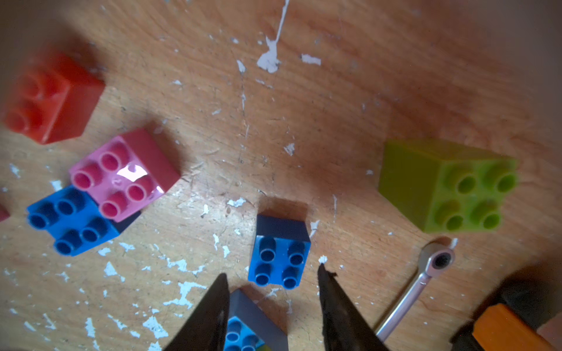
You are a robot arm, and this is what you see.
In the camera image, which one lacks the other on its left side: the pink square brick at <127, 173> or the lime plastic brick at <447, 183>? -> the pink square brick
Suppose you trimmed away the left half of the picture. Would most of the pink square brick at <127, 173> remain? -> no
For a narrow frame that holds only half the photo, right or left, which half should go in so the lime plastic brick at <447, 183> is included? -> right
